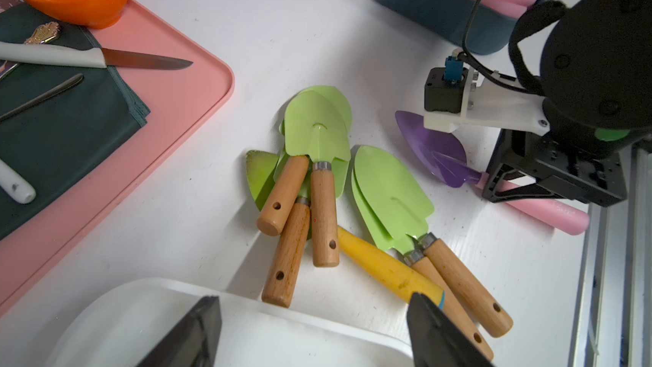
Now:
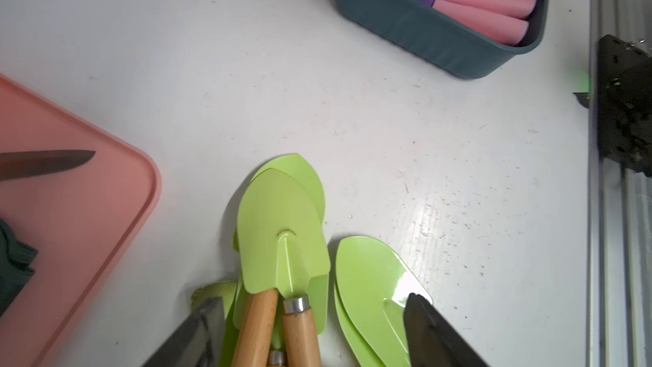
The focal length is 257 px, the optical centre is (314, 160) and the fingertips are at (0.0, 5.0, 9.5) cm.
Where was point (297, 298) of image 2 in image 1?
[323, 162]
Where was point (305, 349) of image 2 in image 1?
[325, 191]
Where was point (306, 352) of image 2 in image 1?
[326, 193]
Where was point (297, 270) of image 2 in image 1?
[325, 150]
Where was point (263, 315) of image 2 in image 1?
[297, 169]
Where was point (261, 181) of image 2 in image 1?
[303, 95]
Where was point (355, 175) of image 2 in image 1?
[377, 108]
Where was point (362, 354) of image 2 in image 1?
[371, 224]
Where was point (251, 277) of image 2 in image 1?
[291, 147]
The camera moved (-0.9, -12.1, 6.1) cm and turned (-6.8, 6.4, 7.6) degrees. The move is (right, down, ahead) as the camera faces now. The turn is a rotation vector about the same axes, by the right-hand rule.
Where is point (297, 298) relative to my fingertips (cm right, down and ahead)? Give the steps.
Match in image 1: (323, 162)
Lens distortion: small
Without the rotation = (323, 162) rotated by (6.8, -6.4, -7.6) degrees = (292, 132)
Shift in y = 132 - 298 = -166 px
Pixels from centre = 132 - 160 = -28 px
Depth = (focal length * move down - pixels from centre * move ahead) / shift = (257 * (-12.1) - (-28) * 6.1) / (-166) = (-3109.7 - (-170.8)) / (-166) = -2938.9 / (-166) = 17.7 cm
Right of the camera ~ -1.2 cm
Down from the camera ~ 8.9 cm
From the fingertips = (right, down, depth) - fingertips = (-1.2, 8.9, 17.7) - (0.0, 5.0, 9.5) = (-1.2, 3.9, 8.2) cm
Would the fingertips close on that exact spot? no
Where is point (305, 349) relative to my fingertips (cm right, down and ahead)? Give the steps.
Match in image 1: (325, 191)
Lens distortion: small
Without the rotation = (325, 191) rotated by (6.8, -6.4, -7.6) degrees = (298, 161)
Shift in y = 161 - 349 = -188 px
Pixels from centre = 161 - 160 = 1 px
Depth = (focal length * move down - pixels from centre * move ahead) / shift = (257 * (-12.1) - 1 * 6.1) / (-188) = (-3109.7 - 6.1) / (-188) = -3115.8 / (-188) = 16.6 cm
Right of the camera ~ -0.6 cm
Down from the camera ~ 11.5 cm
From the fingertips = (right, down, depth) - fingertips = (-0.6, 11.5, 16.6) - (0.0, 5.0, 9.5) = (-0.6, 6.5, 7.1) cm
Would the fingertips close on that exact spot? no
